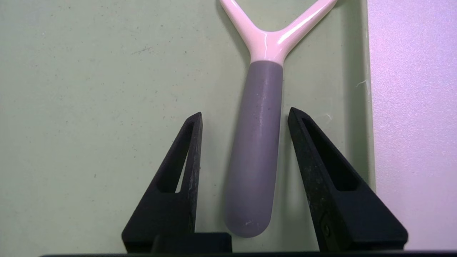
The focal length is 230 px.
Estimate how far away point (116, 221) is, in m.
0.156
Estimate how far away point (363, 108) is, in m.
0.133
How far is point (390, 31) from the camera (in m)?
0.134
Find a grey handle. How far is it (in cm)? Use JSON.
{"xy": [251, 177], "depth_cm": 10.7}
